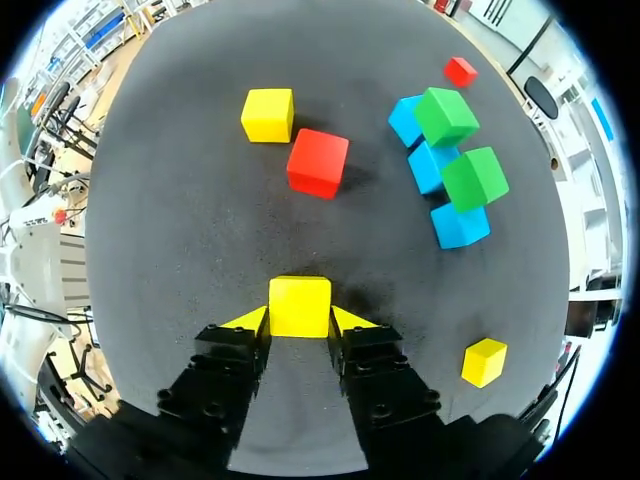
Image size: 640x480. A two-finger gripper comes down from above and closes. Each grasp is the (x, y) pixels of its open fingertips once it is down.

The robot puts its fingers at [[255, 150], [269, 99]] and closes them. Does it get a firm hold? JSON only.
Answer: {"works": true}

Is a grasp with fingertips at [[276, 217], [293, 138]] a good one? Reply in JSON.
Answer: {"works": false, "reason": "finger_hits_object"}

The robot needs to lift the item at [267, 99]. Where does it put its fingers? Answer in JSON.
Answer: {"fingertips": [[237, 124], [307, 123]]}

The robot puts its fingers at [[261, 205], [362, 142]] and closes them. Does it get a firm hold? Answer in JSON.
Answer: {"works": true}

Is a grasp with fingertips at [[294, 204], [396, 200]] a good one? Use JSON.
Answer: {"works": false, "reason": "slips"}

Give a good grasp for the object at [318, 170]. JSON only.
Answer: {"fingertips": [[278, 161], [356, 181]]}

